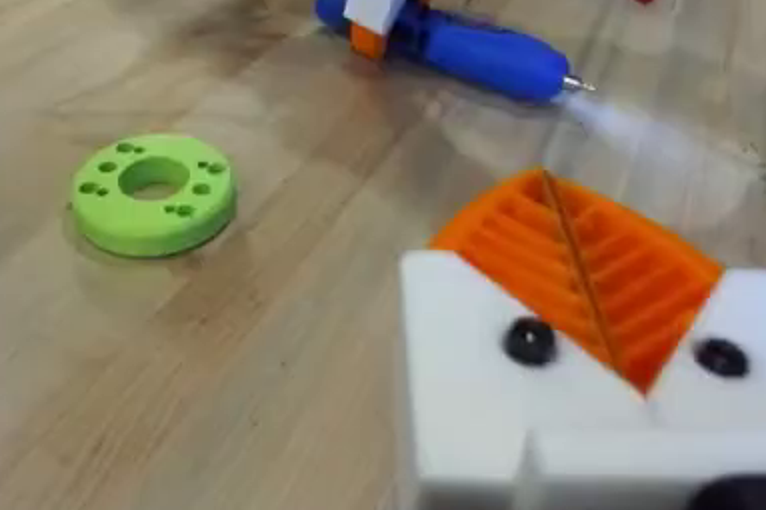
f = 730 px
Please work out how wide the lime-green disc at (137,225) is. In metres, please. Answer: 0.083 m
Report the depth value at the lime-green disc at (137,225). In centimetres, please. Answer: 37.7 cm
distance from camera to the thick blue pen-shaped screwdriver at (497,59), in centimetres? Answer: 51.9 cm
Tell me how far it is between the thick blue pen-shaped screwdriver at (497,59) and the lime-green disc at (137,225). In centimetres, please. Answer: 27.6 cm
